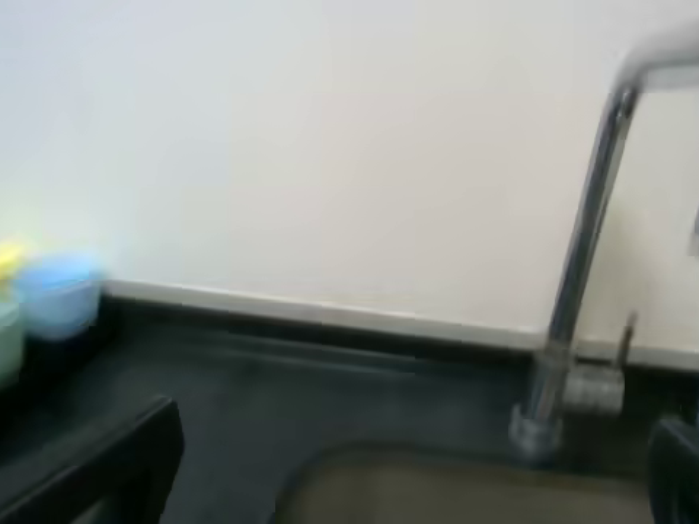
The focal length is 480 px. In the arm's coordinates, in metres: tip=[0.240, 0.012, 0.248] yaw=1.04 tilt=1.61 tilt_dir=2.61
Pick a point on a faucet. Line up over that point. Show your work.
Faucet: at (584, 259)
Going straight down, the gripper lands: below the picture
Gap right in the picture: about 0.147 m
Gap up in the picture: about 0.291 m
Picture right, in the arm's axes = (cos(yaw), sin(yaw)) = (cos(1.04), sin(1.04)) = (0.506, 0.862)
Picture up, in the arm's axes = (-sin(yaw), cos(yaw)) = (-0.862, 0.506)
Move = gap right * picture right + gap up * picture up = 0.147 * (0.506, 0.862) + 0.291 * (-0.862, 0.506) = (-0.176, 0.274) m
Target = tip + move = (0.240, 0.012) + (-0.176, 0.274) = (0.064, 0.286) m
Distance to move = sqrt((-0.176)^2 + 0.274^2) = 0.326 m
Lined up before the move (within 0.02 m)? 0.326 >= 0.02, so no
